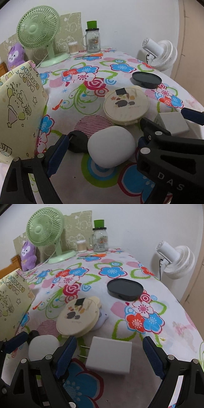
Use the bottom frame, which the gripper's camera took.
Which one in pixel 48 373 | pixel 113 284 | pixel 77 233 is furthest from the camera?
pixel 77 233

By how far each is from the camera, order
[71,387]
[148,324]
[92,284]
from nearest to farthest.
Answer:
[71,387] < [148,324] < [92,284]

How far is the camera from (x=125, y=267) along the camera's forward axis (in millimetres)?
292

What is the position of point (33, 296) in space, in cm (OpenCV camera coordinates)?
(-18.6, -2.9, 21.3)

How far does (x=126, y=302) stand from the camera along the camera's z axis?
0.177 metres

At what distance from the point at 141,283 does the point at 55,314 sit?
0.205 metres

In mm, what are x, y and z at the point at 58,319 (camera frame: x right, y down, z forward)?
(-72, 21, 149)

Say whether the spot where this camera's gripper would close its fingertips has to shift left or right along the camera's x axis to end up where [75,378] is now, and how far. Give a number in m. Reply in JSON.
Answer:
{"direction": "left", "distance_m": 0.046}

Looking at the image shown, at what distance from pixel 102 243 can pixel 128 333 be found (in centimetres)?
46.2

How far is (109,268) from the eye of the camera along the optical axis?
289mm

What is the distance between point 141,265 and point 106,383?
1.150 feet

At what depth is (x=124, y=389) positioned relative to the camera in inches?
3.07

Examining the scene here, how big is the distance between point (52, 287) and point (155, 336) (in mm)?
266

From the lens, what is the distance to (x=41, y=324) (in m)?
0.156

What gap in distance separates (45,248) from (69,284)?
1.691 feet

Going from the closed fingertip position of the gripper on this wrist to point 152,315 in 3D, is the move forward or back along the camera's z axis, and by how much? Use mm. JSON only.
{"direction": "forward", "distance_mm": 24}

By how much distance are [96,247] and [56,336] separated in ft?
1.532

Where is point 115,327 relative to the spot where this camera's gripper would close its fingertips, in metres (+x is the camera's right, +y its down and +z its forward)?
(0.009, -0.011, 0.014)

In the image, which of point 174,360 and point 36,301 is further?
point 36,301

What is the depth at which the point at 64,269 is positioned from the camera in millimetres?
329

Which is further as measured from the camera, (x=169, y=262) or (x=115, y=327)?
(x=169, y=262)

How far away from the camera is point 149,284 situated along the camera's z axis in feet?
0.708

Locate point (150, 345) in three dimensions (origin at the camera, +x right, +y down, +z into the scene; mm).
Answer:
(50, 41, 86)

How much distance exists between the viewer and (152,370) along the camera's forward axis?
0.088 meters

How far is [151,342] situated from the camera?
0.296ft

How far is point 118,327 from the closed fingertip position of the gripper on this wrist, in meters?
0.024

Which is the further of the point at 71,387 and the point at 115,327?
the point at 115,327
